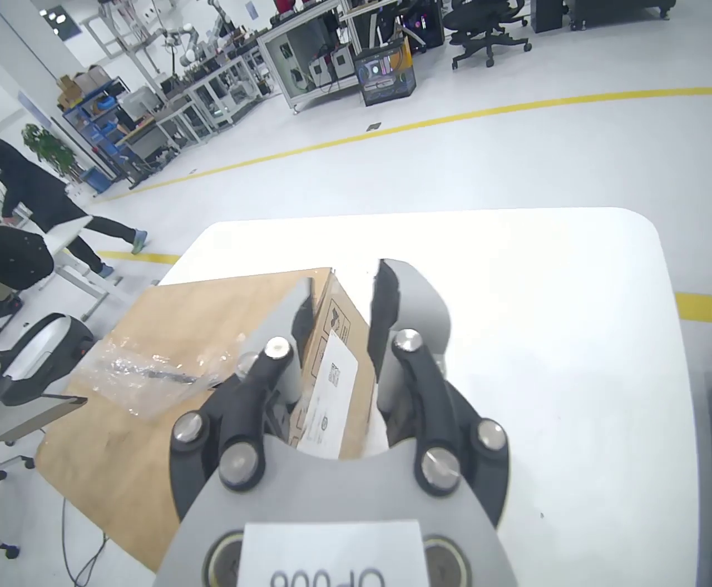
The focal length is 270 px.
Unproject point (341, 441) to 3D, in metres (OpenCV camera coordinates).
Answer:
(-0.005, 0.145, 0.244)

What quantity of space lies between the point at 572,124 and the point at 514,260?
5.430 ft

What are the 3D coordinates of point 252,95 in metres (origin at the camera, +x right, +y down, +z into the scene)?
(-1.575, -3.162, 4.340)

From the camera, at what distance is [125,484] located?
19.4 centimetres

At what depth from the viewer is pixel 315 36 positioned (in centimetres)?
279.5

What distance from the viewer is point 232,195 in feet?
8.061

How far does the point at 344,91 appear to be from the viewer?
10.134ft

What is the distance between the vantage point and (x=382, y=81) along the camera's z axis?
2.349 metres

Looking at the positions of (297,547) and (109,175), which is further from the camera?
(109,175)

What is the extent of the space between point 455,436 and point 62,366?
2.329m

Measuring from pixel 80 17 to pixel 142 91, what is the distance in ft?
5.363

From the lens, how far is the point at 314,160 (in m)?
2.245

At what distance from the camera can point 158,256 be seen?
2288 mm

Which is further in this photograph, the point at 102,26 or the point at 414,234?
the point at 102,26

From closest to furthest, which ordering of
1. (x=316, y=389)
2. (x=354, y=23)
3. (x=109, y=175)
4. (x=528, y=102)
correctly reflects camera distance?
1. (x=316, y=389)
2. (x=528, y=102)
3. (x=354, y=23)
4. (x=109, y=175)

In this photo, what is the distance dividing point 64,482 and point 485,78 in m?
2.912

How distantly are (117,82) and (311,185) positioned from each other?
200.23 inches

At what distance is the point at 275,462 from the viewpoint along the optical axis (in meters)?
0.060

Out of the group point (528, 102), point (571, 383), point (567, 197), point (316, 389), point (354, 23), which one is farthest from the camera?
point (354, 23)

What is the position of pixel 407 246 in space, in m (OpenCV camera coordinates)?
(0.101, -0.063, 0.449)

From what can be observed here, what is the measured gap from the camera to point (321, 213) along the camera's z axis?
1732 millimetres

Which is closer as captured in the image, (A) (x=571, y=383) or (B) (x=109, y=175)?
(A) (x=571, y=383)

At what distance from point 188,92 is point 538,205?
505.0 cm
